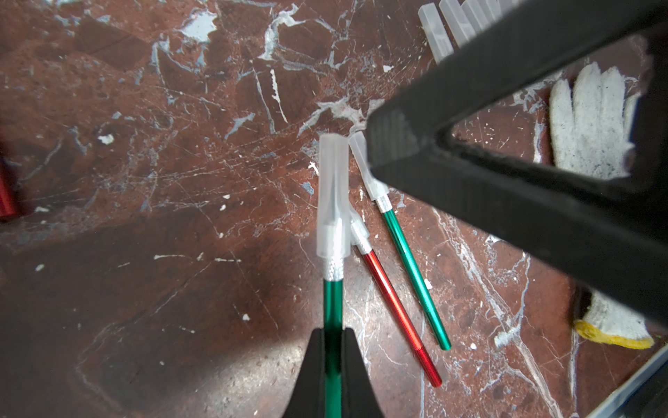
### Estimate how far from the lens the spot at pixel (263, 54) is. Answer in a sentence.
The distance between the lens and the spot at pixel (263, 54) is 14.4 cm.

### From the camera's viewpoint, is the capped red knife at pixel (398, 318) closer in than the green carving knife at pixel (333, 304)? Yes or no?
No

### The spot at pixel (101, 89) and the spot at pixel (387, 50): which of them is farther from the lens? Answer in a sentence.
Comparing the spot at pixel (101, 89) with the spot at pixel (387, 50), the object at greater depth is the spot at pixel (387, 50).

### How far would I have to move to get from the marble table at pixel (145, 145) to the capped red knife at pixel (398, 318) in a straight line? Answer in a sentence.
The distance from the marble table at pixel (145, 145) to the capped red knife at pixel (398, 318) is 17.3 cm.

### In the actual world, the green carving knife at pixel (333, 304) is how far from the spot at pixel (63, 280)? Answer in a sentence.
The actual distance between the green carving knife at pixel (333, 304) and the spot at pixel (63, 280) is close to 13.3 cm.

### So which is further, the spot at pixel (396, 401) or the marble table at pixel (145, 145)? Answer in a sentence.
Of the spot at pixel (396, 401) and the marble table at pixel (145, 145), the camera is farther from the spot at pixel (396, 401).

